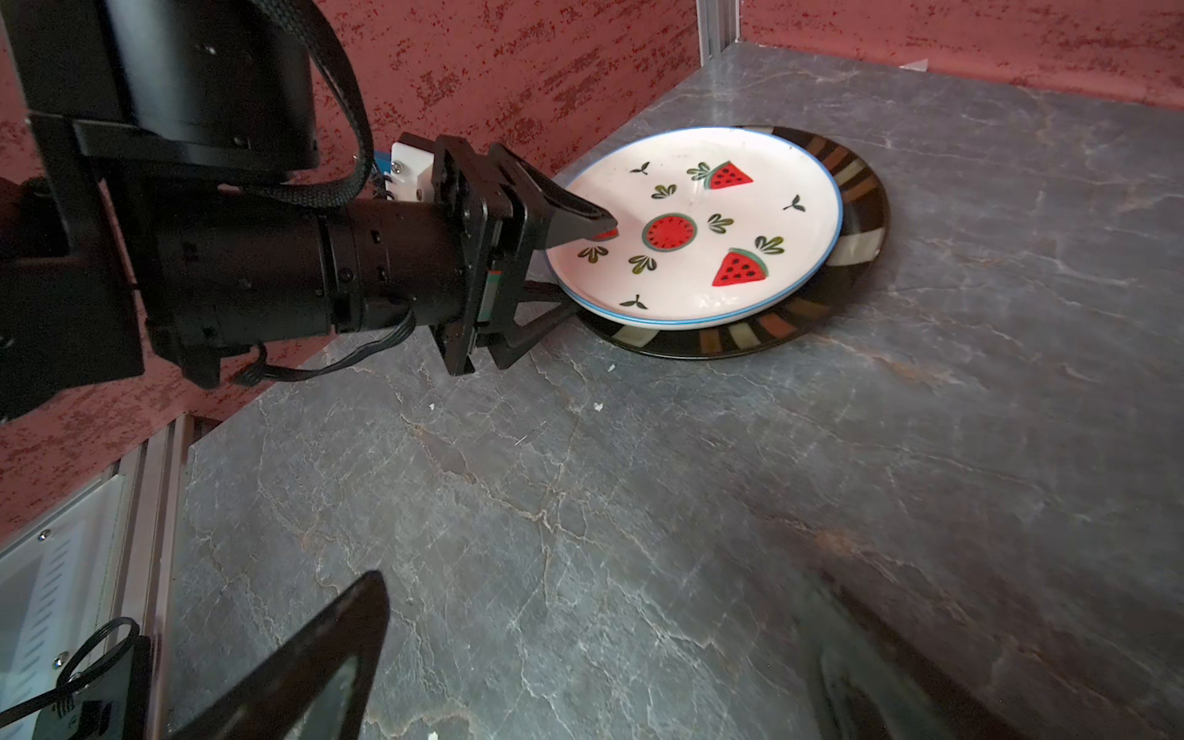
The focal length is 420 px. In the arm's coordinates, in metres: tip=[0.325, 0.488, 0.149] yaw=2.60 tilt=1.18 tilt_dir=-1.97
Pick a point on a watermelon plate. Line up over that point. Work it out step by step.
Watermelon plate: at (698, 224)
Spot straight below the gripper: (670, 660)
Gap right in the picture ≈ 0.060 m
Gap up in the picture ≈ 0.247 m
Picture right, in the arm's axes = (cos(yaw), sin(yaw)) = (cos(2.60), sin(2.60)) = (-0.857, 0.516)
Picture up, in the arm's axes = (-sin(yaw), cos(yaw)) = (-0.516, -0.857)
Move = gap right × picture right + gap up × picture up = 0.060 × (-0.857, 0.516) + 0.247 × (-0.516, -0.857) = (-0.179, -0.181) m
Target = tip + move = (0.325, 0.488) + (-0.179, -0.181) = (0.146, 0.307) m
Distance to move = √((-0.179)² + (-0.181)²) = 0.255 m
Lined up before the move (within 0.02 m)? 0.255 ≥ 0.02, so no
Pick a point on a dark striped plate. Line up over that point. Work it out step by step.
Dark striped plate: at (851, 211)
Spot straight below the gripper: (670, 660)
Gap right in the picture ≈ 0.154 m
Gap up in the picture ≈ 0.221 m
Picture right, in the arm's axes = (cos(yaw), sin(yaw)) = (cos(2.60), sin(2.60)) = (-0.857, 0.516)
Picture up, in the arm's axes = (-sin(yaw), cos(yaw)) = (-0.516, -0.857)
Move = gap right × picture right + gap up × picture up = 0.154 × (-0.857, 0.516) + 0.221 × (-0.516, -0.857) = (-0.246, -0.110) m
Target = tip + move = (0.325, 0.488) + (-0.246, -0.110) = (0.079, 0.378) m
Distance to move = √((-0.246)² + (-0.110)²) = 0.269 m
Lined up before the move (within 0.02 m)? 0.269 ≥ 0.02, so no
